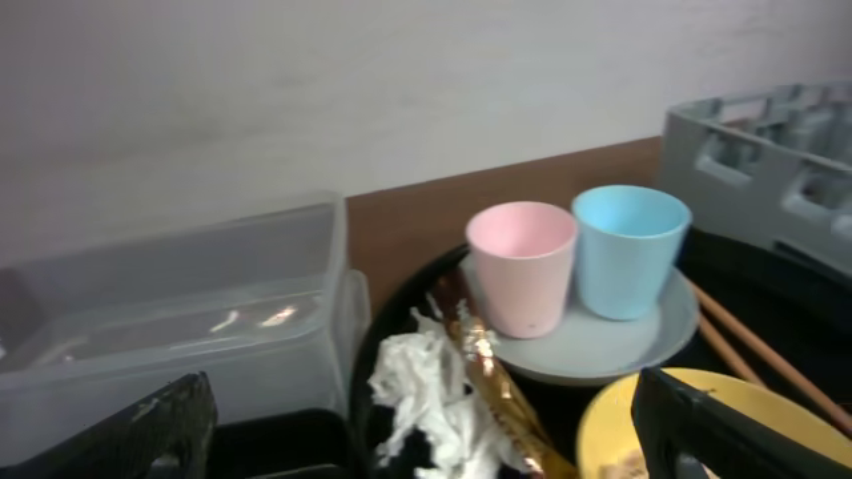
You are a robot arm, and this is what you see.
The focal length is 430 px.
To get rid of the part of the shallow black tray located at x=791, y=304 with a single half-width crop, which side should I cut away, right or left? right
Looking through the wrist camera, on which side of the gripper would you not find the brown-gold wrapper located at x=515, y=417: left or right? left
